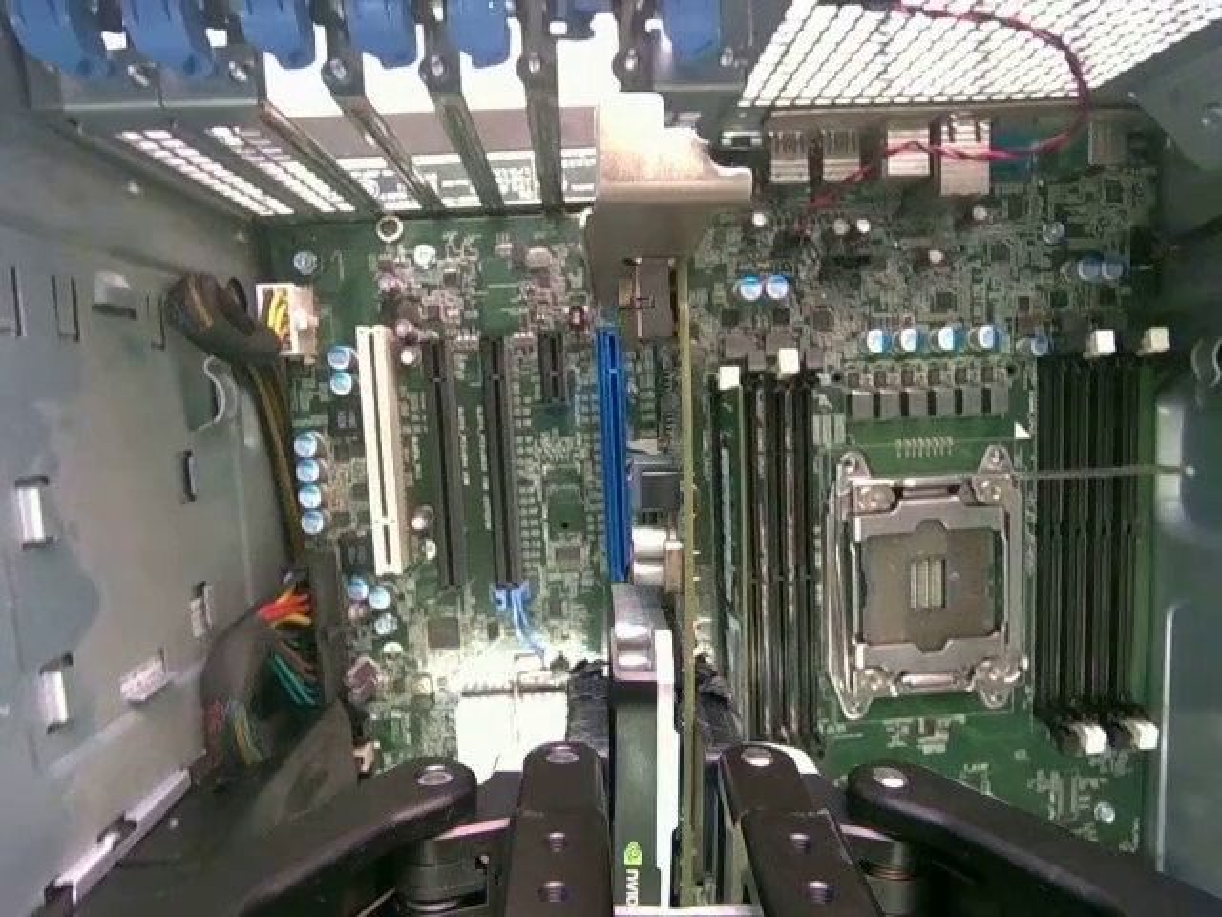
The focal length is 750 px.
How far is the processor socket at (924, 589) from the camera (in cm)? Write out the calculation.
Actual size ≈ 8.3 cm
Opposite edges: (920, 477), (928, 693)
Size in pixels = √((928 − 920)² + (693 − 477)²) = 216 px
Distance = focal length × actual size ÷ size in pixels = 750 × 8.3 ÷ 216 = 28.8 cm
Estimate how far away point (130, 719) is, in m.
0.18
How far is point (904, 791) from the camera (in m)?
0.10
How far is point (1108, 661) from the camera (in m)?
0.29
